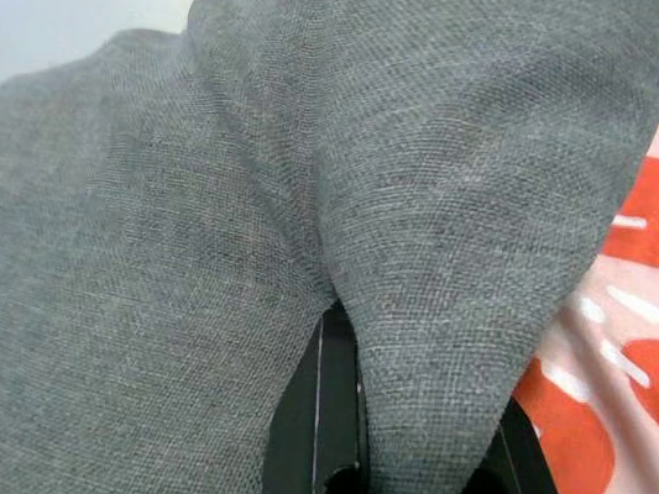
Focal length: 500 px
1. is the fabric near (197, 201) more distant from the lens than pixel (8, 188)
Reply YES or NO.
NO
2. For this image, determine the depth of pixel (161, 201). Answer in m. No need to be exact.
0.12 meters
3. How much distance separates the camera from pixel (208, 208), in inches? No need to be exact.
4 inches
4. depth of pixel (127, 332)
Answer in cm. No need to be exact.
10 centimeters
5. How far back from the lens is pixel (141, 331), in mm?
105 millimeters
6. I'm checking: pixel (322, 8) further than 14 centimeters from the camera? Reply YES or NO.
NO
